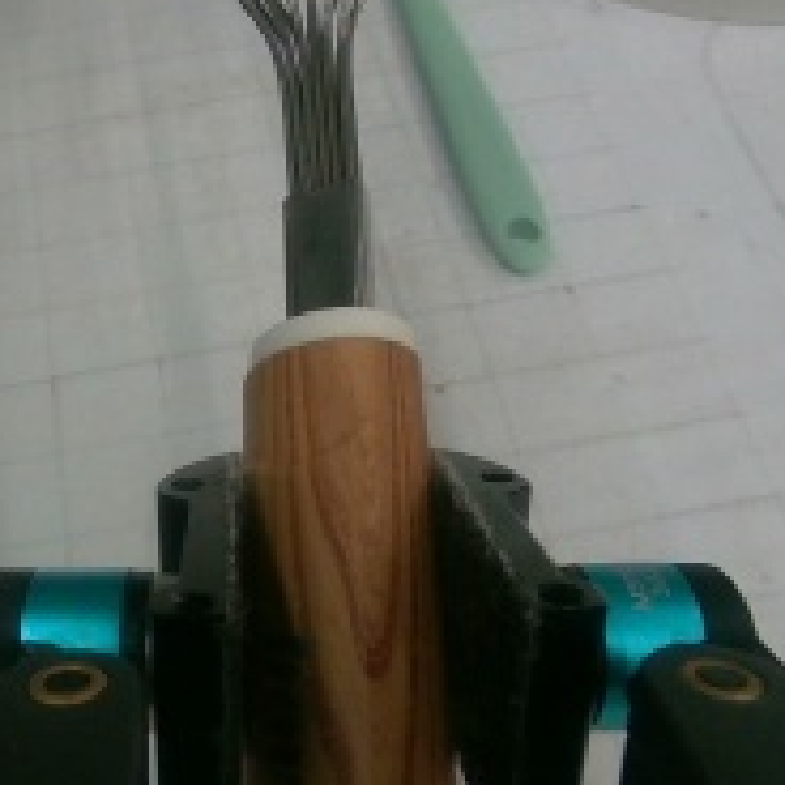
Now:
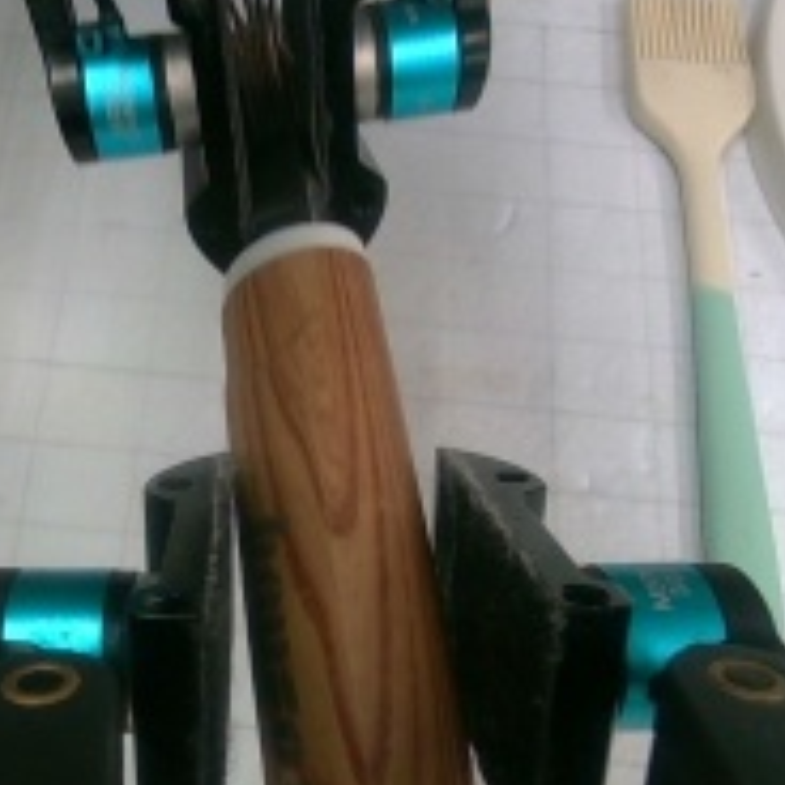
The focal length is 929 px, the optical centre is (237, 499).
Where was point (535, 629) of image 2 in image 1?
on the gripper
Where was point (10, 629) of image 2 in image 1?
on the gripper
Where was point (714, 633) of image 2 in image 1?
on the gripper
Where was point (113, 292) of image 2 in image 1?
out of view
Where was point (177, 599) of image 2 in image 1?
on the gripper
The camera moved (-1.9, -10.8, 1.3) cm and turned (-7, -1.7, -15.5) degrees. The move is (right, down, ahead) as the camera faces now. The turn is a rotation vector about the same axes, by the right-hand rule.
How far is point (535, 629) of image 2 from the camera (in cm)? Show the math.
In image 1: it moves with the camera, so can't triangulate
Depth by eye ≈ 7.2 cm
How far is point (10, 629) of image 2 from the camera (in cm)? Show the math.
In image 1: it moves with the camera, so can't triangulate
Depth by eye ≈ 7.4 cm
